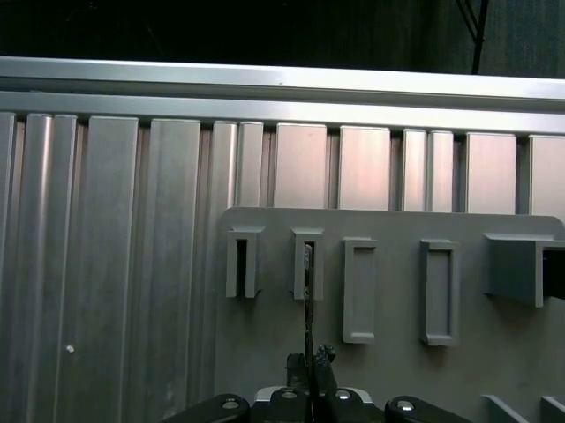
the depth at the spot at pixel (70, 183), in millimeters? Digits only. 218
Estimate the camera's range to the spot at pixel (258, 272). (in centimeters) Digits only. 20.3
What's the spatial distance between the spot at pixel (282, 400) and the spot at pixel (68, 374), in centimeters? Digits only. 17.2
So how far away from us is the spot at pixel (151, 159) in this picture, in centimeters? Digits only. 21.9
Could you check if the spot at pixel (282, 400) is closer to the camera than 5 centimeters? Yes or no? no
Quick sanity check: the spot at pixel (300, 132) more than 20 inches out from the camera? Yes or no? no
